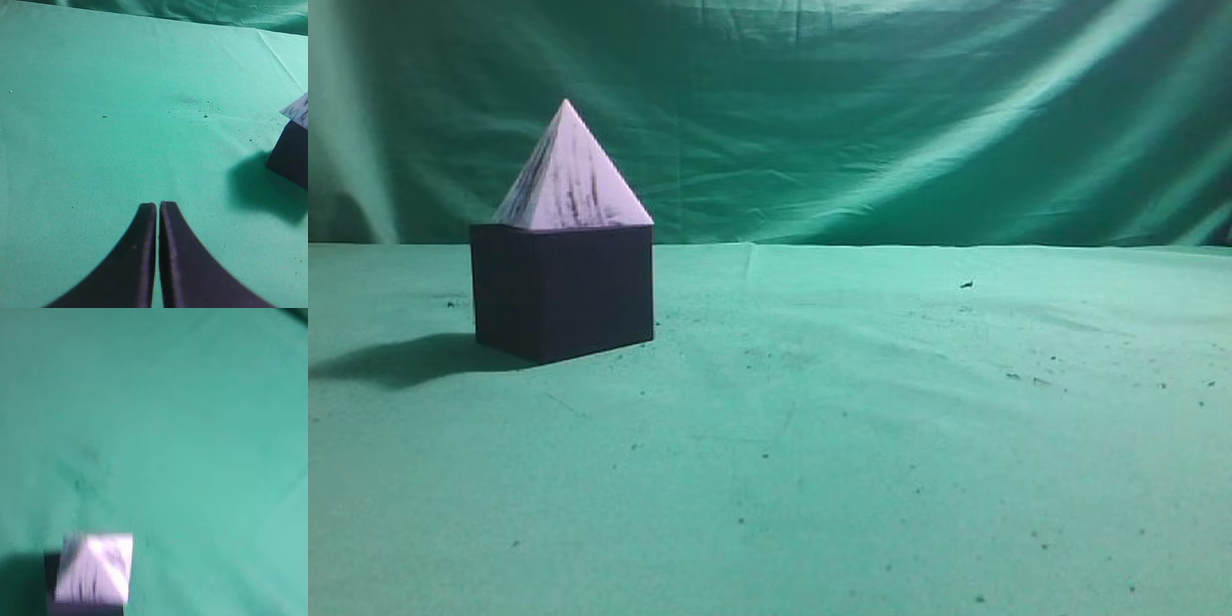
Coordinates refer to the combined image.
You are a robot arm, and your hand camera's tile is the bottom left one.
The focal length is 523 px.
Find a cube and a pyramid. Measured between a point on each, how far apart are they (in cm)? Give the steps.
Cube: at (85, 611), depth ~ 44.2 cm
Pyramid: at (95, 570), depth ~ 41.6 cm
Gap across the image ~ 3.8 cm
Depth gap = 44.2 - 41.6 = 2.6 cm
Straight-line distance = sqrt(gap across the image**2 + depth gap**2) = sqrt(3.8**2 + 2.6**2) = 4.6 cm
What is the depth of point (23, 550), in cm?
50.5
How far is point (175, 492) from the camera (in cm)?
54.6
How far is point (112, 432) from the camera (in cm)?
57.1
